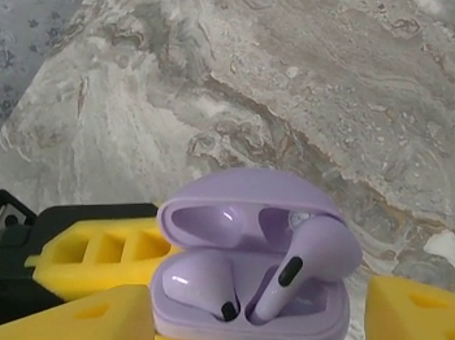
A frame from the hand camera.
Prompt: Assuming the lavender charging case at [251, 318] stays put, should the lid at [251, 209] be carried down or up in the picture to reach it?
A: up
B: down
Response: B

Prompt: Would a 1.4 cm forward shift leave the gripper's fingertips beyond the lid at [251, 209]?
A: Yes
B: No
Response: B

